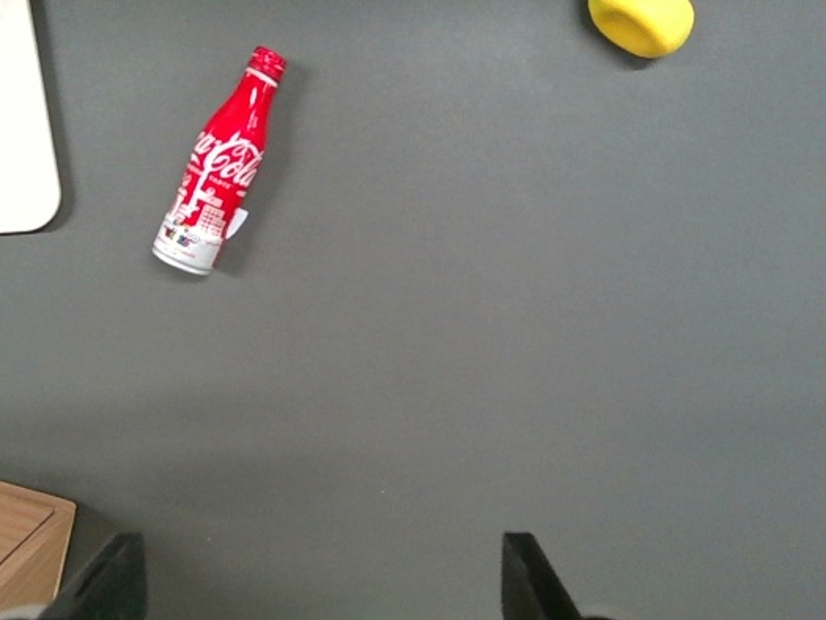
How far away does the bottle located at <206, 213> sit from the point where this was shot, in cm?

49.6 cm

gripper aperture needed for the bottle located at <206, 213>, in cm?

5.3 cm

